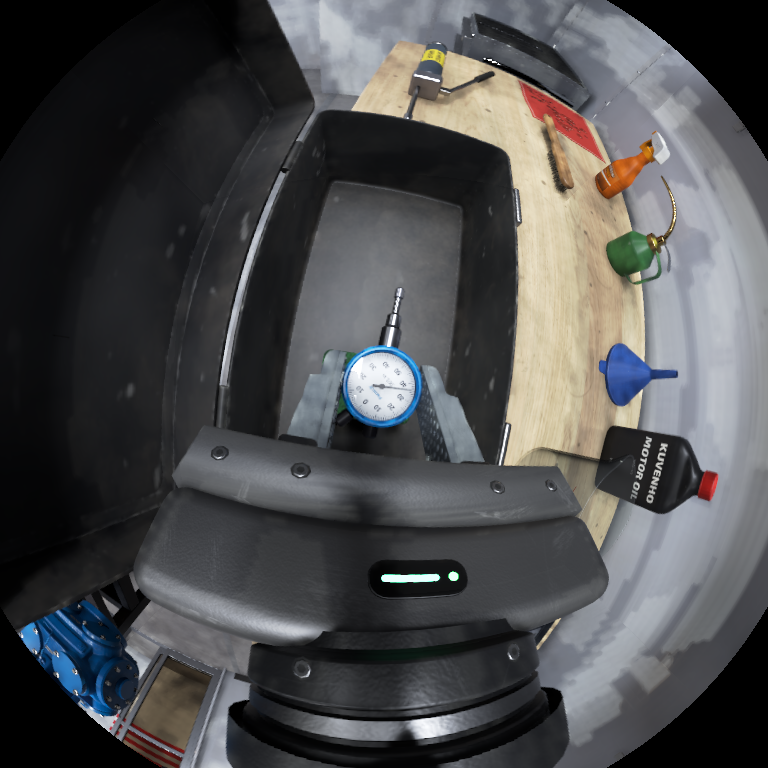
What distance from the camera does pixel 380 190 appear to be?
294 millimetres

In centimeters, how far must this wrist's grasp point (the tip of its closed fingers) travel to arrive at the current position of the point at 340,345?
15.1

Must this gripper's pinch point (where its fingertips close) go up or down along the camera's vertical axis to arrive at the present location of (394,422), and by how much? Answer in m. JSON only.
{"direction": "down", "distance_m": 0.026}

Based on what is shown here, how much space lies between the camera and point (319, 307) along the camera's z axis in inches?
11.32

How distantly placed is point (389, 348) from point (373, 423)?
0.04 meters

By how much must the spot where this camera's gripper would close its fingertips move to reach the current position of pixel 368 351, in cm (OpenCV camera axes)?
(-0.6, -1.0, -1.9)

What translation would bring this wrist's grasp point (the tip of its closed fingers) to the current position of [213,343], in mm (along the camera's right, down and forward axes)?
(-116, -22, 5)

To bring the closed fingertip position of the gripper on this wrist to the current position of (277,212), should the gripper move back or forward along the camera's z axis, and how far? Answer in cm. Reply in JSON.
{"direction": "forward", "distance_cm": 2.0}

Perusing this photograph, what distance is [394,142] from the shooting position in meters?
0.21

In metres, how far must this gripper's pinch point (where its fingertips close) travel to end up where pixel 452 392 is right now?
0.16

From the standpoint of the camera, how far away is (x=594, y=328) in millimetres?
344

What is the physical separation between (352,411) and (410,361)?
0.128 feet

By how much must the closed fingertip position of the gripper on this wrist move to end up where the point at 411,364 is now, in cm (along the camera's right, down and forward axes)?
(1.6, -0.4, -1.5)

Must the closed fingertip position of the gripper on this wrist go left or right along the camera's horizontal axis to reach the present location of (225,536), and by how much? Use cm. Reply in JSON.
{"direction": "left", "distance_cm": 2.8}

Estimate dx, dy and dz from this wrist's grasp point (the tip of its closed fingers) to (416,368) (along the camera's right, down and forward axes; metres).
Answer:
(0.018, -0.002, -0.015)

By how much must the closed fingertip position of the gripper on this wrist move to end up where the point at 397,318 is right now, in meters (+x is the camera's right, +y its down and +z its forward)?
(0.009, -0.031, -0.006)

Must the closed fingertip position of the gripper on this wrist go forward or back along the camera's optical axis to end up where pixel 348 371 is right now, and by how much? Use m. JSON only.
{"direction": "back", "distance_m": 0.020}

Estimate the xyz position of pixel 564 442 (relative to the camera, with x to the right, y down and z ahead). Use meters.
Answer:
(0.275, 0.089, 0.337)

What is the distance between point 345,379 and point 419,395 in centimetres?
3.9

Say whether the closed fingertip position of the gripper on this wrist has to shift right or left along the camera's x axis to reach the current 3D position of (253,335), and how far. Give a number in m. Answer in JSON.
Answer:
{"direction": "left", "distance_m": 0.101}
